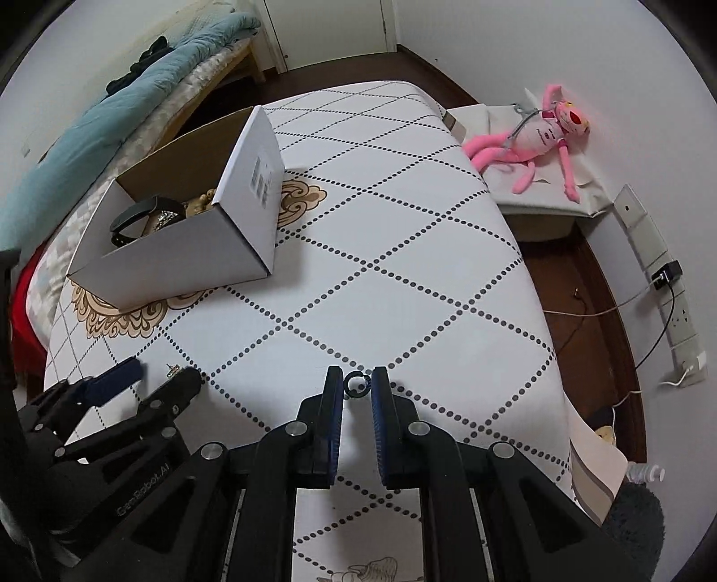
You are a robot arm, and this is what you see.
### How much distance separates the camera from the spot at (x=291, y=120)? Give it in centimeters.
27 centimeters

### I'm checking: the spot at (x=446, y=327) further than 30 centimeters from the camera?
no

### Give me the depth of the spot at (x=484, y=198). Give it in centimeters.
18 centimeters

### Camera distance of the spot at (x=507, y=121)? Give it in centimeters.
57 centimeters

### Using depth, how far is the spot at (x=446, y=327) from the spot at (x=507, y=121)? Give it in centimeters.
78 centimeters

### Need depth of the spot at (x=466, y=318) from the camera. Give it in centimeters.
15 centimeters

